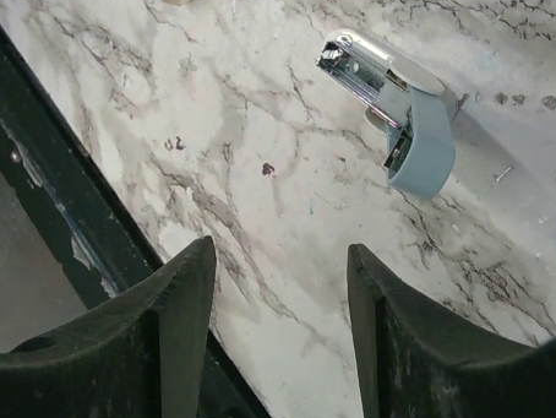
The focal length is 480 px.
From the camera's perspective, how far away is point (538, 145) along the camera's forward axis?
19.2cm

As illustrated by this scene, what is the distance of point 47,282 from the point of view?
526 mm

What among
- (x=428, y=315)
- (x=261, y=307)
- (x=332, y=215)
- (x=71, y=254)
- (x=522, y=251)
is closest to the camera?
(x=428, y=315)

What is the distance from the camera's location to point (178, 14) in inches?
11.88

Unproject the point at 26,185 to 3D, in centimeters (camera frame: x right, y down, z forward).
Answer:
(-25.7, -2.4, 49.7)

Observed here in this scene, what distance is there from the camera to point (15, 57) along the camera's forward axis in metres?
0.458

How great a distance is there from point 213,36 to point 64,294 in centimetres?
34.4

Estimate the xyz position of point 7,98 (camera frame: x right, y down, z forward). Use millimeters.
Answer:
(-267, -109, 478)

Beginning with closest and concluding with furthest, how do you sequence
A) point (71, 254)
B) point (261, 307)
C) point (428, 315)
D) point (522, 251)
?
point (428, 315) < point (522, 251) < point (261, 307) < point (71, 254)

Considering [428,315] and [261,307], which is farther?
[261,307]

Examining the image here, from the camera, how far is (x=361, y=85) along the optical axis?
0.717ft

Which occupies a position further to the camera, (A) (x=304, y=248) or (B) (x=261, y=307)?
(B) (x=261, y=307)

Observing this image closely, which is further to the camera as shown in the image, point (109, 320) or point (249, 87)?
point (249, 87)

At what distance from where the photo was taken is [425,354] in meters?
0.065

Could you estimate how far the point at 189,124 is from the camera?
322mm

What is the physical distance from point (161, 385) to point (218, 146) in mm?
228

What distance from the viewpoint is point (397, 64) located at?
0.210m

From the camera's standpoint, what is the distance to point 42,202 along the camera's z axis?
1.584ft

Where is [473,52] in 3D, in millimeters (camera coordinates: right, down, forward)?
(83, -67, 198)

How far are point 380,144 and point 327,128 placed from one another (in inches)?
1.25

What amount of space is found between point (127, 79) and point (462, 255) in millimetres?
261

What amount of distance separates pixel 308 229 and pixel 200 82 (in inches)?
4.60

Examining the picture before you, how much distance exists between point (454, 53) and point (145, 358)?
0.590ft
